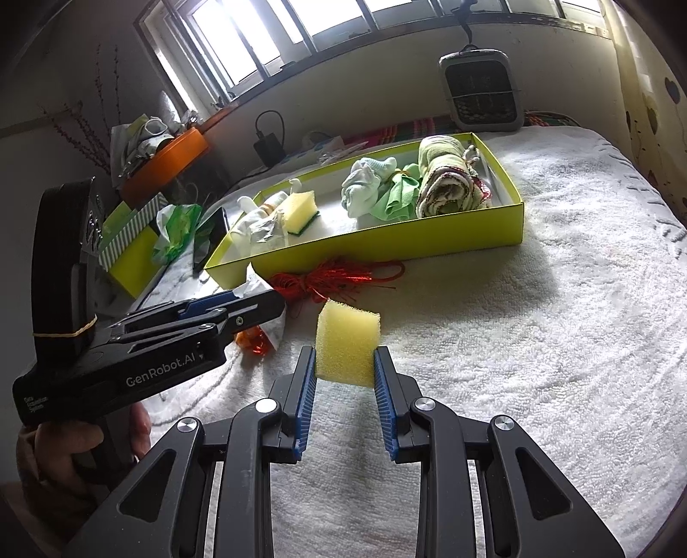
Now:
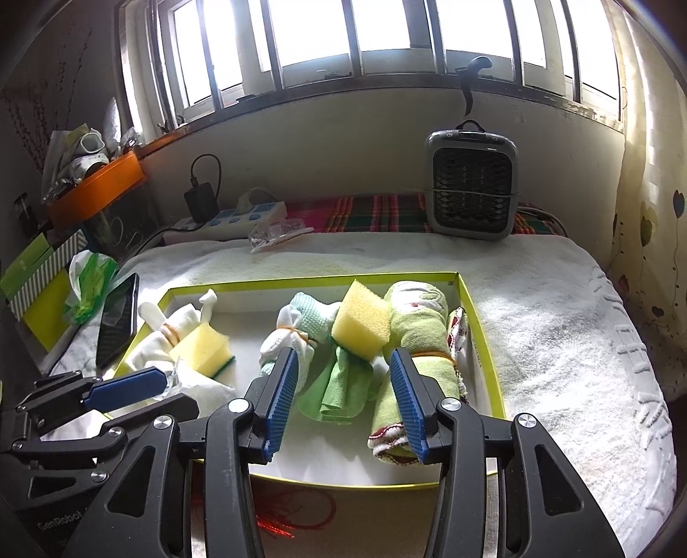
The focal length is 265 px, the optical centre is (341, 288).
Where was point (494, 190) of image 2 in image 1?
[498, 88]
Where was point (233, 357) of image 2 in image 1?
[318, 212]
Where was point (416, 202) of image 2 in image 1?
[448, 119]
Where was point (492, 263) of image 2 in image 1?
[507, 139]
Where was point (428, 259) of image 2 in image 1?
hidden
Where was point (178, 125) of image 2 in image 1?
[232, 98]
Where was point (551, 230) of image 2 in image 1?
[565, 124]
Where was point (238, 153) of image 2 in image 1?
[292, 108]
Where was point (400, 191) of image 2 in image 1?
[435, 114]
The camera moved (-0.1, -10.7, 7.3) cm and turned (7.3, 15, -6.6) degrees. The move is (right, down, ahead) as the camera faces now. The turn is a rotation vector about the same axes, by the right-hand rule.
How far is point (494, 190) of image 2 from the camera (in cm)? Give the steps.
Same point in image 1: (498, 88)
Lens distortion: too large to triangulate
Depth: about 24.8 cm
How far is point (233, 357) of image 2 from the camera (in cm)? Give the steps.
Same point in image 1: (318, 212)
Lens distortion: too large to triangulate
Depth: about 19.4 cm
